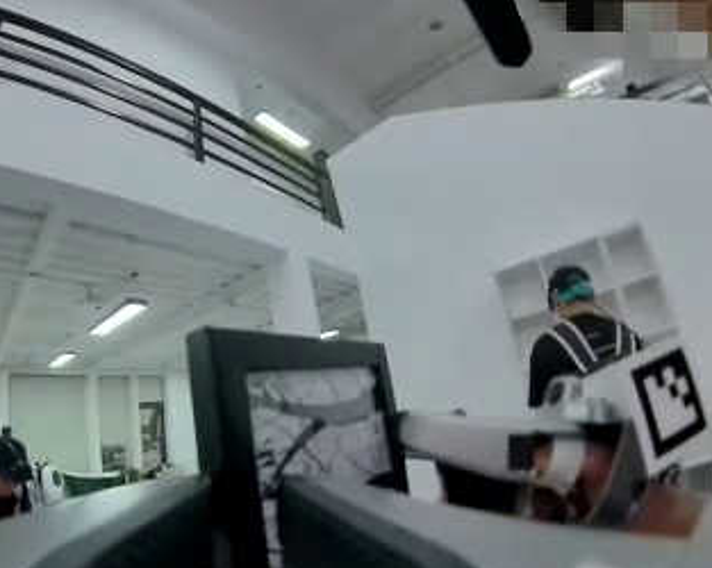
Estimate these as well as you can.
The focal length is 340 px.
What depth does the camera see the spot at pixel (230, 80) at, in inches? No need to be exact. About 123 inches.
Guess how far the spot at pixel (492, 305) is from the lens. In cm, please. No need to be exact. Its depth is about 250 centimeters.
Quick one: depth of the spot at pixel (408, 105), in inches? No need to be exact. It's roughly 229 inches from the lens.
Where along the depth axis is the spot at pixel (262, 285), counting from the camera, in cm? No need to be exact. Looks like 311 centimeters.
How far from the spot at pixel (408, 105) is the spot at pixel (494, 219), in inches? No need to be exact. They're about 162 inches apart.
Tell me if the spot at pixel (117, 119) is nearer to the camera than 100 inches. Yes.
